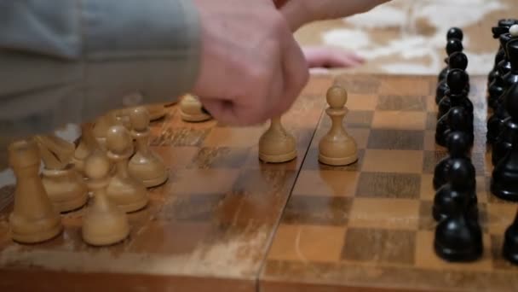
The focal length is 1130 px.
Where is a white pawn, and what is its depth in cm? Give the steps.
Location: (101, 207)
Opposite edges: (94, 152), (107, 244)
Size in the image = √((107 - 94)² + (244 - 152)²) = 93 px
True size ≈ 4.8 cm
Depth = focal length · true size / size in the image = 1130 · 4.8 / 93 = 58.3 cm
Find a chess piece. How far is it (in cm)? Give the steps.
Location: (31, 197)
Opposite edges: (21, 140), (38, 242)
Size in the image = √((38 - 21)² + (242 - 140)²) = 103 px
True size ≈ 5.4 cm
Depth = focal length · true size / size in the image = 1130 · 5.4 / 103 = 59.2 cm
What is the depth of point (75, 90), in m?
0.535
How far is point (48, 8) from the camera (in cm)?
51.4
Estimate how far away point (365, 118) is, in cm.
73.1
